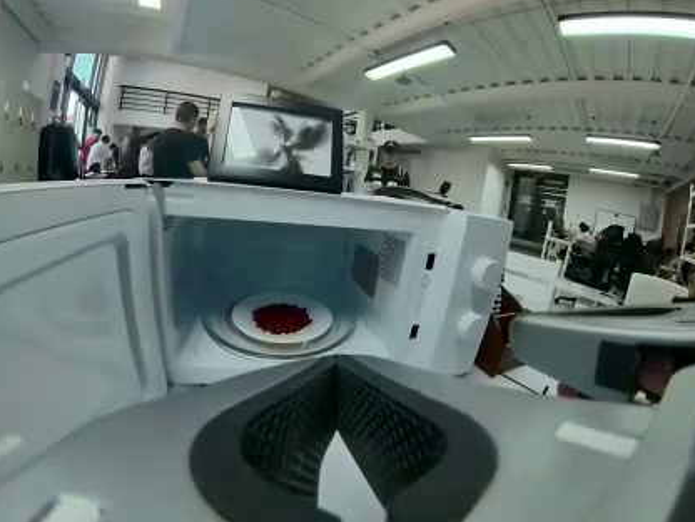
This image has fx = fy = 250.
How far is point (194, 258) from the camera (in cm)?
40.5
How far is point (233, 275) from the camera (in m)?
0.471
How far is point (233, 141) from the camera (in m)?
0.252
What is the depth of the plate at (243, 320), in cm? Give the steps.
Physical size ≈ 15.1 cm
Opposite edges: (231, 318), (331, 318)
Apparent size = 331 - 231 = 100 px
Depth = focal length × physical size / apparent size = 250 × 15.1 / 100 = 37.8 cm
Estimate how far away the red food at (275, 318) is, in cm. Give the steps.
Physical size ≈ 8.8 cm
Opposite edges: (253, 318), (311, 318)
Apparent size = 311 - 253 = 58 px
Depth = focal length × physical size / apparent size = 250 × 8.8 / 58 = 37.9 cm
